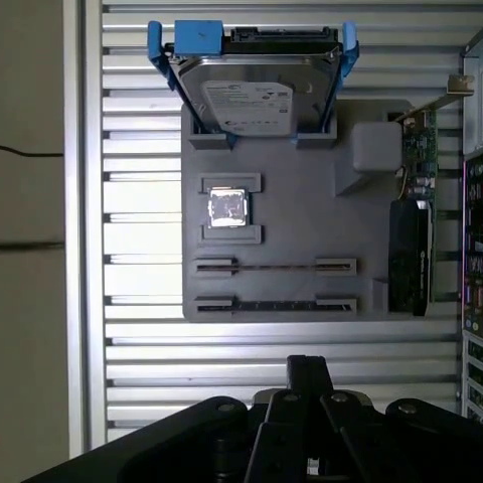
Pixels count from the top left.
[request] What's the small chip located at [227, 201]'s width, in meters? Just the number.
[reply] 0.035
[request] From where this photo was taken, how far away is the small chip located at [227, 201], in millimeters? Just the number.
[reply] 359
